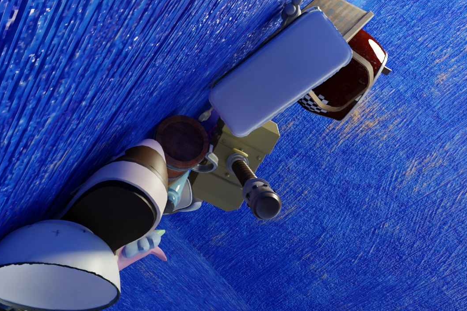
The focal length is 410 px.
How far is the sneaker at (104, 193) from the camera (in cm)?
55.8
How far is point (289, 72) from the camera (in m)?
0.572
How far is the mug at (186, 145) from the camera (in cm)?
63.7
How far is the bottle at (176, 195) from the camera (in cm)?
86.3
